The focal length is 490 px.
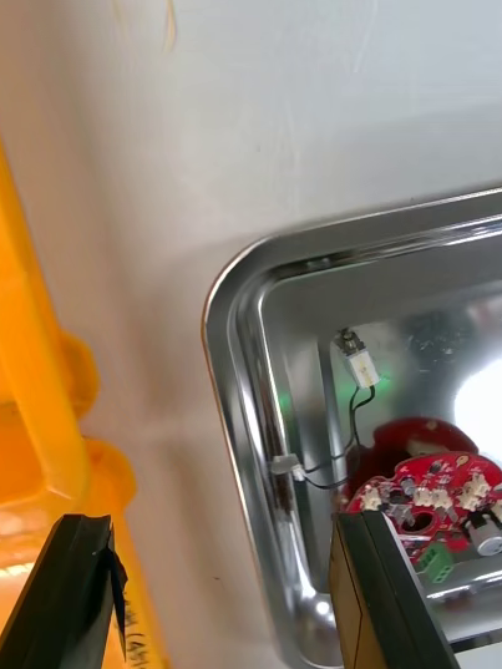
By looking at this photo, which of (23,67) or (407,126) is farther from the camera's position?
(407,126)

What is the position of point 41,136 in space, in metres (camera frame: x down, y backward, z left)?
(-0.079, -0.185, 0.083)

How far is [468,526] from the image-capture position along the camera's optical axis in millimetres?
279

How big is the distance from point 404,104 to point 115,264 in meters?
0.140

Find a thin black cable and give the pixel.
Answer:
(351,412)

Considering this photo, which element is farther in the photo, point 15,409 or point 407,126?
point 15,409

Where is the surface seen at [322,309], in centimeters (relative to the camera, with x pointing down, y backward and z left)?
(-1.2, -23.0, -3.3)

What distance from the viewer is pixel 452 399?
26.2 cm

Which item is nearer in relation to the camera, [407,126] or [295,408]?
[407,126]

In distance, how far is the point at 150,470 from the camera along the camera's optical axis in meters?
0.256

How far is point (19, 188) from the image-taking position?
0.192 meters

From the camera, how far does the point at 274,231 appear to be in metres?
0.214

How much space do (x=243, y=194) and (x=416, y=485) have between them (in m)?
0.171

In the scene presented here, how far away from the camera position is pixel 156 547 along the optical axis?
10.90 inches

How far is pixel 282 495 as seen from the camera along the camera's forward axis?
0.268 metres

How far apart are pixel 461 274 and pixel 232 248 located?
11.0 centimetres

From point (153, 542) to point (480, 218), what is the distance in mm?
230

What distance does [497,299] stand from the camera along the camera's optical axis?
0.242m
